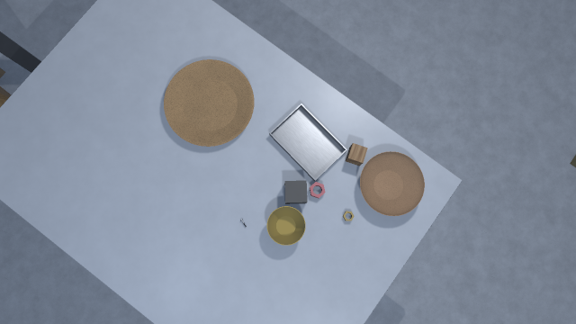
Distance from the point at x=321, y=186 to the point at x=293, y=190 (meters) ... 0.086 metres
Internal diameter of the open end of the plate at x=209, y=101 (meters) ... 0.239 metres
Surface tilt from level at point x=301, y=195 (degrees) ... 0 degrees
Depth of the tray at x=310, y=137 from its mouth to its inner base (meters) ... 0.021 metres
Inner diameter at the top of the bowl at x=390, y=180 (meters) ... 0.170 metres
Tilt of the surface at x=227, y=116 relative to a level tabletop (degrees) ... 1 degree
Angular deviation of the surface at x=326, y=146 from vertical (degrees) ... 90 degrees
